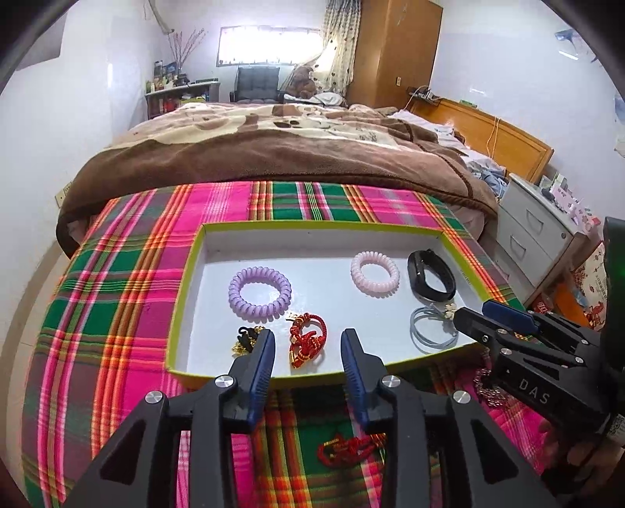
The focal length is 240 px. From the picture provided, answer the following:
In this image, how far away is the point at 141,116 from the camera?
154.5 cm

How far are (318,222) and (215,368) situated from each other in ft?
0.544

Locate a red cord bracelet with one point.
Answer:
[352, 449]

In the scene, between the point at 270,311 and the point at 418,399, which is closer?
the point at 418,399

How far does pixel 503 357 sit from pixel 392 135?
1289mm

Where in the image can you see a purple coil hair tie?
[260,292]

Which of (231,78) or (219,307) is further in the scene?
(231,78)

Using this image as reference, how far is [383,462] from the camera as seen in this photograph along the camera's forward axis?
11.8 cm

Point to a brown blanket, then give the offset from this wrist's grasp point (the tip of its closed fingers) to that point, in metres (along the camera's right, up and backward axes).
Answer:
(274, 156), offset (-0.102, 0.368, -0.494)

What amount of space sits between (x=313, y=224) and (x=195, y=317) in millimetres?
143

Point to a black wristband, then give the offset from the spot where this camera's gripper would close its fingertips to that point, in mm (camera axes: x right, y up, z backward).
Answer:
[432, 276], offset (140, 32, -119)

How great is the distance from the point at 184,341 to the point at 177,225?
17.2 cm

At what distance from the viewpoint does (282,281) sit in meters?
0.207

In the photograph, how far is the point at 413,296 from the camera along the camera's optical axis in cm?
22.3

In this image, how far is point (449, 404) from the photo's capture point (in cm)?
6.3

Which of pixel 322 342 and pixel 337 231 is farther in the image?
pixel 337 231

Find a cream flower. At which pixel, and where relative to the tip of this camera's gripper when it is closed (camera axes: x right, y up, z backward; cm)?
[432, 330], offset (11.3, -1.8, -6.7)

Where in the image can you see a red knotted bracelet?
(307, 340)

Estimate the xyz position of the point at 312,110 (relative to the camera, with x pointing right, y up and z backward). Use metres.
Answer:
(0.015, 0.948, -1.160)

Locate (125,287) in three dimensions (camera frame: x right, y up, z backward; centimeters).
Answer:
(-18.2, -1.4, -18.7)

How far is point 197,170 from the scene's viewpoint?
55.8 centimetres

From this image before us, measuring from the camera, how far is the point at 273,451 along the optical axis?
0.120 meters

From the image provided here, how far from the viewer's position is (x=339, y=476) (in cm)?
11.1
